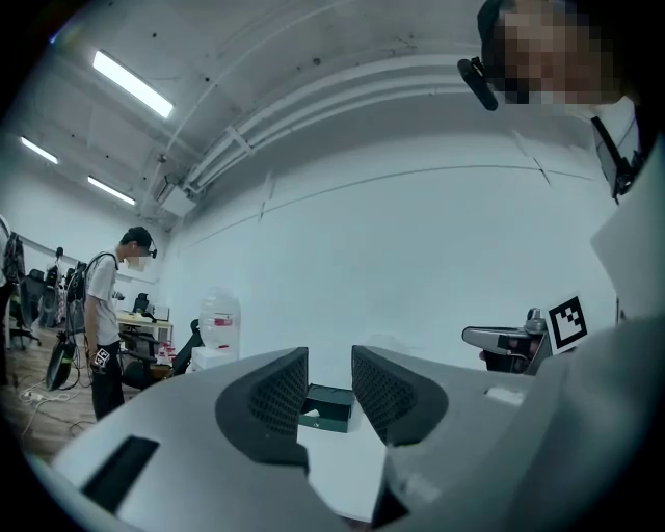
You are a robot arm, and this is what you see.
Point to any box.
(329, 405)

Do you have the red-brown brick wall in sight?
No

